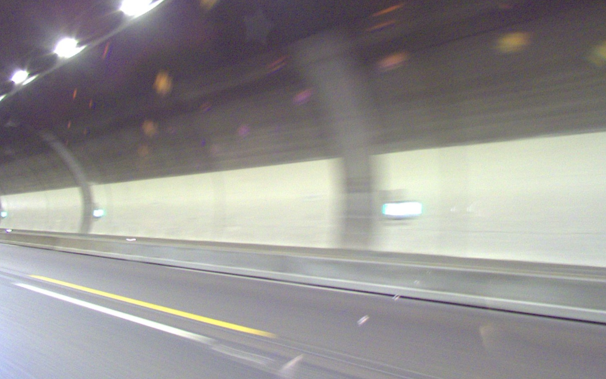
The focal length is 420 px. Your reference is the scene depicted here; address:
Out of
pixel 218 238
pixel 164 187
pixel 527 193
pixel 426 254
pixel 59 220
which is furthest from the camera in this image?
pixel 59 220

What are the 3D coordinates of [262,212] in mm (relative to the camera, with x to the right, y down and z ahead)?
(-1603, 877, 16283)

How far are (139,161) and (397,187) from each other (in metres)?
13.7

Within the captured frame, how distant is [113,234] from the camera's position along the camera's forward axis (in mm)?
23021

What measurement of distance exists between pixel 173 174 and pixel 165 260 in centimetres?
920

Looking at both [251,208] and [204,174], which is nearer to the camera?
[251,208]

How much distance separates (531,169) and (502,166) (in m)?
0.64

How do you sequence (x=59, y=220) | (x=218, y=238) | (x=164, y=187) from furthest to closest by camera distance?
(x=59, y=220), (x=164, y=187), (x=218, y=238)

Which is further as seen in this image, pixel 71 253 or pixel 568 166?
pixel 71 253

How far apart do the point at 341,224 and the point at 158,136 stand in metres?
9.69

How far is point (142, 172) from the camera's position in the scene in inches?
827

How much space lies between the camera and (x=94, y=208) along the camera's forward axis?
25095mm

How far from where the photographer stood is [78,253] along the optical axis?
1423cm

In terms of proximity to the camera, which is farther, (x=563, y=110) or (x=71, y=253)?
(x=71, y=253)

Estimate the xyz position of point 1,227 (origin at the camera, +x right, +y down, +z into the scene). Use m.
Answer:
(-28.03, 3.41, 36.65)

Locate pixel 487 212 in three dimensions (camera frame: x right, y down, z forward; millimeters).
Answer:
(4849, 597, 11406)

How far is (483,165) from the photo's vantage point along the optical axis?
37.5ft

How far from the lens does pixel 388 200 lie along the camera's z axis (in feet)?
43.0

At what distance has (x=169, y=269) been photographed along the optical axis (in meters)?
10.9

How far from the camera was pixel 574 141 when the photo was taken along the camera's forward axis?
10.2 metres

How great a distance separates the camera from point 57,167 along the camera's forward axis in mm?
26218

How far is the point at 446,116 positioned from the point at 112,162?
17.7 m

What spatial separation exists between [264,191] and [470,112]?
7923 mm
